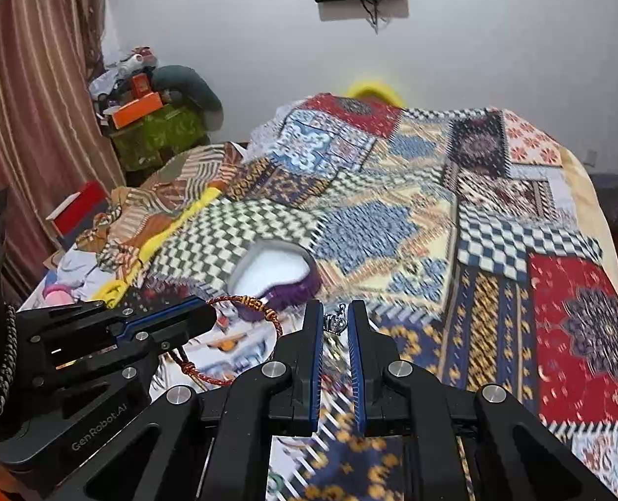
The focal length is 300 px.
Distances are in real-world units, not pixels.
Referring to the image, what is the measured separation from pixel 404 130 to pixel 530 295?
577 mm

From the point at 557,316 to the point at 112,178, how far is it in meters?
2.057

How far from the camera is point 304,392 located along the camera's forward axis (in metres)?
0.073

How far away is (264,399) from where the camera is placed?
0.226 ft

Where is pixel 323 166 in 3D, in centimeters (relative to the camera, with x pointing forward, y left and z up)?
(59.1, -2.8, 16.6)

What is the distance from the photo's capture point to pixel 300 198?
0.513 metres

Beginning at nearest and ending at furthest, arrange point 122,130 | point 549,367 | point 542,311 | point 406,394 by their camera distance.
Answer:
point 406,394 < point 549,367 < point 542,311 < point 122,130

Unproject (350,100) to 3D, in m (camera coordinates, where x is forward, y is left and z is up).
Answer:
(0.780, -0.114, 0.425)

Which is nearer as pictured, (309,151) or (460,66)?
(309,151)

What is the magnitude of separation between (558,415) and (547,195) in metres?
0.459

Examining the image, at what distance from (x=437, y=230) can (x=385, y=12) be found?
125.2cm

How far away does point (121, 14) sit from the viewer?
1305mm

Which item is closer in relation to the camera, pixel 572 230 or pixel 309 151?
pixel 572 230

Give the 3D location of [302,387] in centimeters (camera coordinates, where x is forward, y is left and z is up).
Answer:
(7.5, 0.2, -3.6)

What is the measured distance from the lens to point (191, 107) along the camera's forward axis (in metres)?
1.554

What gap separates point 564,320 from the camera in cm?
20.8

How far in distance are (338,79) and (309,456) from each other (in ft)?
4.953

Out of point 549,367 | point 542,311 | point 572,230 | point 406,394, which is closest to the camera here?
point 406,394

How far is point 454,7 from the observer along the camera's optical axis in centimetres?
87.2

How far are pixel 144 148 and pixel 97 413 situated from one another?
5.572 ft

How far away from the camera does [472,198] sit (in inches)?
16.07

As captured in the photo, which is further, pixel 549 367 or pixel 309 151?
pixel 309 151

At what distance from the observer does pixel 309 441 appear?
0.175m
